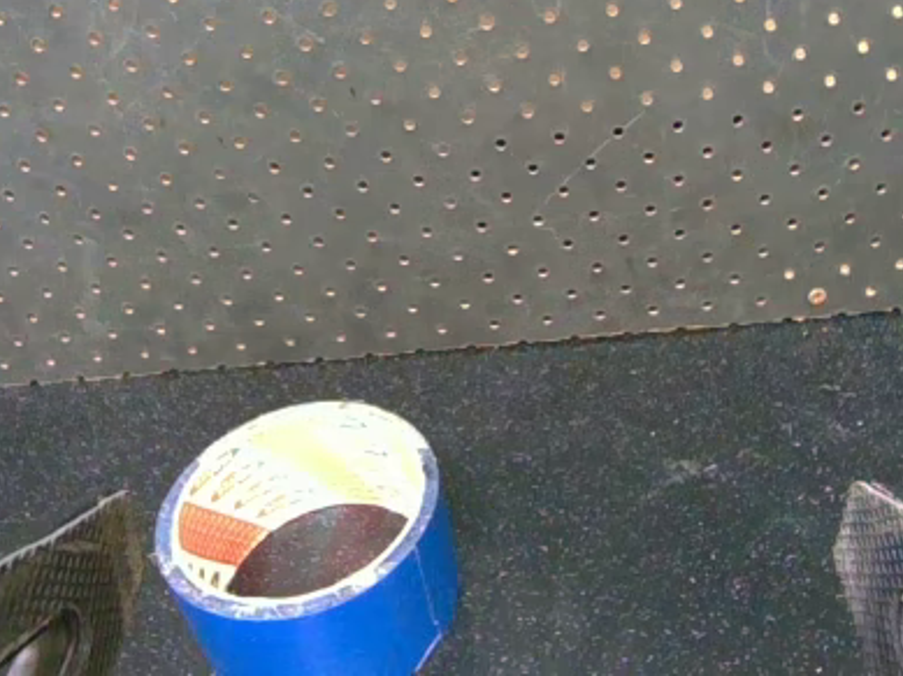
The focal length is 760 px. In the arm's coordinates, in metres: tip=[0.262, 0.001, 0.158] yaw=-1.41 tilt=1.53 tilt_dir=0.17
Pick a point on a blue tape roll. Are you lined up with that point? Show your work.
Blue tape roll: at (312, 540)
Going straight down, the gripper lands: below the picture
Gap right in the picture ~ -0.088 m
Gap up in the picture ~ 0.125 m
Picture right, in the arm's axes = (cos(yaw), sin(yaw)) = (cos(-1.41), sin(-1.41)) = (0.160, -0.987)
Picture up, in the arm's axes = (-sin(yaw), cos(yaw)) = (0.987, 0.160)
Move = gap right * picture right + gap up * picture up = -0.088 * (0.160, -0.987) + 0.125 * (0.987, 0.160) = (0.109, 0.107) m
Goal = tip + move = (0.262, 0.001) + (0.109, 0.107) = (0.371, 0.108) m
Length of the move = sqrt(0.109**2 + 0.107**2) = 0.153 m
Lined up (within 0.02 m)? 0.153 >= 0.02, so no
